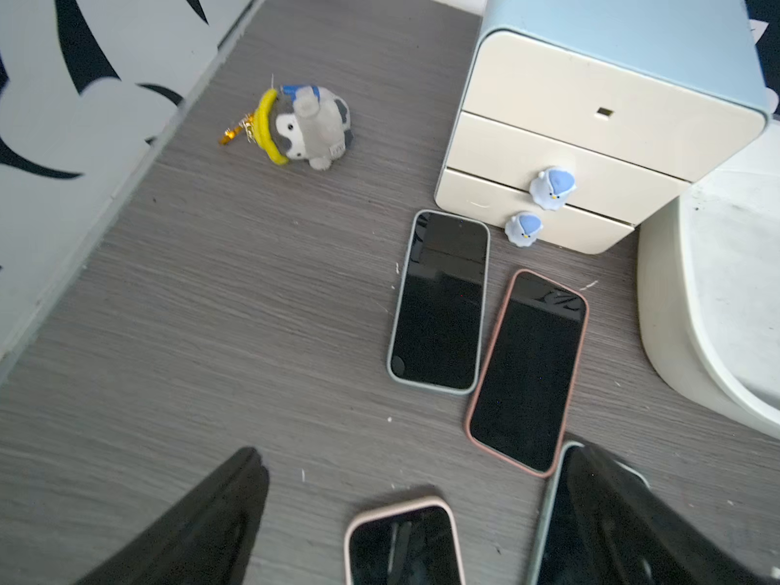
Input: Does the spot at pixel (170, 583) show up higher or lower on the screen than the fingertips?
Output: Lower.
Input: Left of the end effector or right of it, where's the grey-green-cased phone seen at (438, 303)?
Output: Right.
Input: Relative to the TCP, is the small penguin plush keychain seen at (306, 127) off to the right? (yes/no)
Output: No.
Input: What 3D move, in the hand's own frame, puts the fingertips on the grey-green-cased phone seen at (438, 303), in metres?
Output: 0.024 metres right, 0.055 metres down, 0.182 metres forward.
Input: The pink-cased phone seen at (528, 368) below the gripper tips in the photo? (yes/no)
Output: No.
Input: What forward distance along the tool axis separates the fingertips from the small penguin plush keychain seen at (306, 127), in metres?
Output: About 0.239 metres.
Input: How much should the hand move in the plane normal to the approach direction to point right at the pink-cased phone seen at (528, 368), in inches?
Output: 3.9 inches right, 3.8 inches down.
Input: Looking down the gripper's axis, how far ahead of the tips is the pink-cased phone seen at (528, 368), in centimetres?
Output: About 15.3 centimetres.
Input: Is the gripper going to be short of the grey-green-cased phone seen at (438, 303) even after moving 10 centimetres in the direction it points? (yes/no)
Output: Yes.
